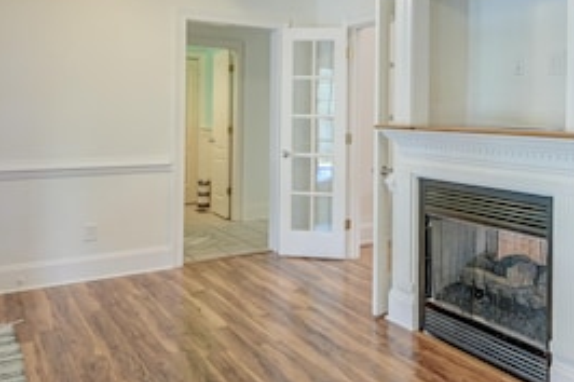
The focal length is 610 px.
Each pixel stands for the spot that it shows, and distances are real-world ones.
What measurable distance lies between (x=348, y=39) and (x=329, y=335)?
261 cm

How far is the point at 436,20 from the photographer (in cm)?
346

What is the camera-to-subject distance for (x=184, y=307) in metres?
4.29

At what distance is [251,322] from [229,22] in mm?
2618

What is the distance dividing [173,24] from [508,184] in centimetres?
326

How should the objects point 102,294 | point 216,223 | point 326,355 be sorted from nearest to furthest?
point 326,355, point 102,294, point 216,223

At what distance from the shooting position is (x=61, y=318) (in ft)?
13.9

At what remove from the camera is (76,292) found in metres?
4.77

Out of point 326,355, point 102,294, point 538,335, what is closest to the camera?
point 538,335

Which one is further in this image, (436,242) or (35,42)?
(35,42)

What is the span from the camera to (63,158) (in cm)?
494

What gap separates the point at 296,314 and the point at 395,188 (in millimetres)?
1033

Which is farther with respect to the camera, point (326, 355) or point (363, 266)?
point (363, 266)

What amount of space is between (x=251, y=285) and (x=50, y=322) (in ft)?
4.10

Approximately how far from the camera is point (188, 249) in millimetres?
5959

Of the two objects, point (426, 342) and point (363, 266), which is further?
point (363, 266)

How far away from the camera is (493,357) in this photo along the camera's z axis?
3006mm

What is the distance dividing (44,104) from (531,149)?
3.60 meters

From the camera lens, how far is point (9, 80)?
15.5 ft

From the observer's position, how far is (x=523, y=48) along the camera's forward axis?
9.91 feet

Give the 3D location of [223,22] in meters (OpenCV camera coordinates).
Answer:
(-0.50, -1.44, 5.28)

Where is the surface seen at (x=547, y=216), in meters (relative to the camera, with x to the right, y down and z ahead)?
(1.18, 0.12, 2.61)

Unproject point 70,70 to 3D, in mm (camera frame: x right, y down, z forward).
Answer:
(-1522, -917, 4868)
